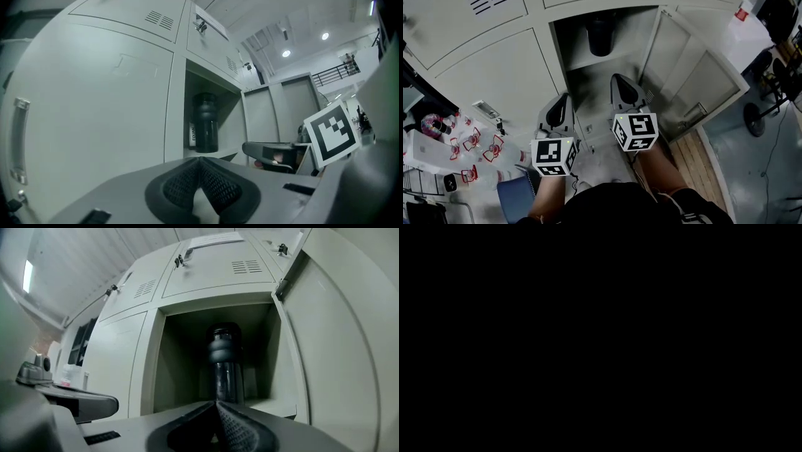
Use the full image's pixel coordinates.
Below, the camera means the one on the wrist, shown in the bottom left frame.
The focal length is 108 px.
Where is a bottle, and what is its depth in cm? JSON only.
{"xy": [227, 363], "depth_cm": 22.5}
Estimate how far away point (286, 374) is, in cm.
20.4
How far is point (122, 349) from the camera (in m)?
0.20
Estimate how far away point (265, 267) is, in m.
0.22
